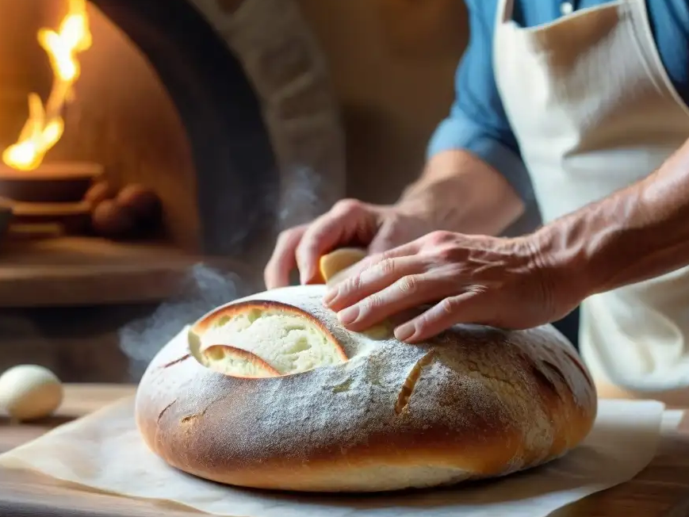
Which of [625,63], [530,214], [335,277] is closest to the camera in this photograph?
[335,277]

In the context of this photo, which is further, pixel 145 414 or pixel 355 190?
pixel 355 190

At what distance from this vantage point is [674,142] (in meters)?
1.34

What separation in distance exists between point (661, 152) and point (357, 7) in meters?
1.41

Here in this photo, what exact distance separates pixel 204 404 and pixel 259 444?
0.27 ft

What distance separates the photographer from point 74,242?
9.47 ft

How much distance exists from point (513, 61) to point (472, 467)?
2.40 feet

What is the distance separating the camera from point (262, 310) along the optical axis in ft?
3.39

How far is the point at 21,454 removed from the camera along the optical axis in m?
1.03

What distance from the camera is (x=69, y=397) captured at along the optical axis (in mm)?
1423

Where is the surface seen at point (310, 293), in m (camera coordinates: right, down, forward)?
(-0.04, 0.04, 1.05)

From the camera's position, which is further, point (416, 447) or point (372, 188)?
point (372, 188)

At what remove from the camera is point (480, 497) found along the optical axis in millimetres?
902

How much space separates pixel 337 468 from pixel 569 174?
71 cm

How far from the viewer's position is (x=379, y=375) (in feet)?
3.04

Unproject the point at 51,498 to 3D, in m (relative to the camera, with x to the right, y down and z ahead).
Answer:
(-0.26, 0.21, 0.90)

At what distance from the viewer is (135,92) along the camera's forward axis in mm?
3006

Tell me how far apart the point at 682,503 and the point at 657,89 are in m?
0.60

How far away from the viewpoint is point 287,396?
0.91m

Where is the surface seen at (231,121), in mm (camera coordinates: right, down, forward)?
(-293, -354, 2661)

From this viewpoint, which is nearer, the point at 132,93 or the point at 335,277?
the point at 335,277

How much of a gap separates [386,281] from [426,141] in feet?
5.39

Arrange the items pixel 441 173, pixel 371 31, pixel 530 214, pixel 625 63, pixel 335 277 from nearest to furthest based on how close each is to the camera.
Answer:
pixel 335 277, pixel 625 63, pixel 441 173, pixel 530 214, pixel 371 31
